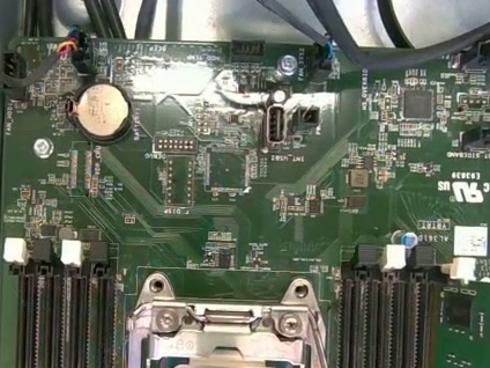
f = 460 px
Q1. What is the direct line distance between the green circuit board seen at <206, 204> and the chip seen at <417, 100> (inches)? No need to be exact. Format: JSON
A1. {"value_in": 4}

Q2. Tell me the distance from the viewpoint to the green circuit board seen at <206, 204>. Answer in inches. No need to be exact. Format: JSON
A2. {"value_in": 7}

